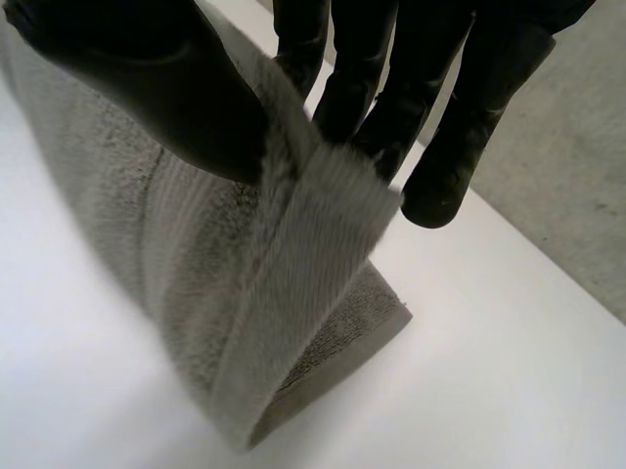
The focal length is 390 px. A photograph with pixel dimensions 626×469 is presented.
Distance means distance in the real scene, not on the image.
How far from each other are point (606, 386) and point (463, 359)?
222 mm

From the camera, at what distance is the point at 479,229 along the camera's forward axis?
0.588 meters

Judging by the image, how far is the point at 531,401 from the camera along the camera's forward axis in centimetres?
42.1

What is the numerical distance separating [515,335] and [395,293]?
0.559ft

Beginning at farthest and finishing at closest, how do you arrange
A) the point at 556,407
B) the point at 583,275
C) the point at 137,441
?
the point at 583,275 > the point at 556,407 > the point at 137,441

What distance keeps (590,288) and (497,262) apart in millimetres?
181

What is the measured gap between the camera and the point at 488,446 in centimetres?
36.8

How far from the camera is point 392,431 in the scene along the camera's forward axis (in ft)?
1.119

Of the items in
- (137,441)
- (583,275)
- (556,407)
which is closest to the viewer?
(137,441)

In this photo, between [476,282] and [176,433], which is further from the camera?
[476,282]

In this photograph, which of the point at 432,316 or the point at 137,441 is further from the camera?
the point at 432,316

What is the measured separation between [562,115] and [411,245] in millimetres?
313

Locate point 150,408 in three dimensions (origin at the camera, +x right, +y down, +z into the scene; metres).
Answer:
(-0.121, 0.135, 0.289)

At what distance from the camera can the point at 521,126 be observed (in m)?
0.601

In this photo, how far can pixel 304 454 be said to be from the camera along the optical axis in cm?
30.3

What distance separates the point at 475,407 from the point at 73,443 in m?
0.356

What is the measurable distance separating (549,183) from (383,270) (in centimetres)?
34.4

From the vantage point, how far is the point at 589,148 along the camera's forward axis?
0.553 metres

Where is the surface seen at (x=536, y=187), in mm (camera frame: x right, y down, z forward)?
(361, -70, 610)

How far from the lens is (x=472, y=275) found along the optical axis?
0.513 meters

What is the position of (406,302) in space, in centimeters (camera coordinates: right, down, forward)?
(10.9, 8.1, 43.6)

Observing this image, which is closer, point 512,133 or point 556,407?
point 556,407

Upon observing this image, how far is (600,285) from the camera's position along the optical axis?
589 mm
